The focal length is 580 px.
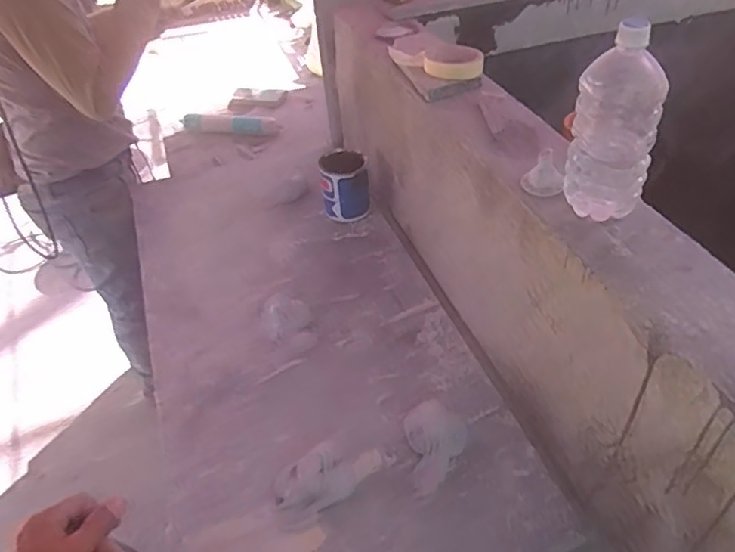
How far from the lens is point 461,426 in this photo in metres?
0.846

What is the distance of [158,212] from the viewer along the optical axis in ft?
4.278

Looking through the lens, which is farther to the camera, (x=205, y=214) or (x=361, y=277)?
(x=205, y=214)

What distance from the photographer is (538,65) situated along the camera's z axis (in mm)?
1364

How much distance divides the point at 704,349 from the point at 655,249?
144 mm

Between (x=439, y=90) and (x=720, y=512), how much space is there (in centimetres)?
68.1

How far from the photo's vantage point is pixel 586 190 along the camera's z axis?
642 millimetres

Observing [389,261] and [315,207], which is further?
[315,207]

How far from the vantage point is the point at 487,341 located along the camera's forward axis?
96.7 cm

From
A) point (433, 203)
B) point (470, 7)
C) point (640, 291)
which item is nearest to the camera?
point (640, 291)

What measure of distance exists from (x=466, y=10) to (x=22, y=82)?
87.4 cm

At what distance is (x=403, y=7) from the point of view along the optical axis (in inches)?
46.74

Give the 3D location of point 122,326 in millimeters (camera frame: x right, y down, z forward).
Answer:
(-633, 131, 1571)

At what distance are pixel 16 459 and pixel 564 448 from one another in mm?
1670

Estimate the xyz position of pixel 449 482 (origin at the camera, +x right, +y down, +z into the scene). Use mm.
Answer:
(115, 283, 790)

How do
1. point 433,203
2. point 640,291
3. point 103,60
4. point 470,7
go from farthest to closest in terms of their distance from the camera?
1. point 470,7
2. point 103,60
3. point 433,203
4. point 640,291

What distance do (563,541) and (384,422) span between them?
291mm

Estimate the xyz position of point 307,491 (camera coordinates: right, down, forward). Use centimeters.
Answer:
(-7.7, 28.3, 77.5)

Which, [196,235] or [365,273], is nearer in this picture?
[365,273]

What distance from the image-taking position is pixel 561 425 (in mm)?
778

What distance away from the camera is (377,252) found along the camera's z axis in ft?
3.801

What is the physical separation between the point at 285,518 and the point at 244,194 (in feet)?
2.497

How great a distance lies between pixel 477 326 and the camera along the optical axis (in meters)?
0.985
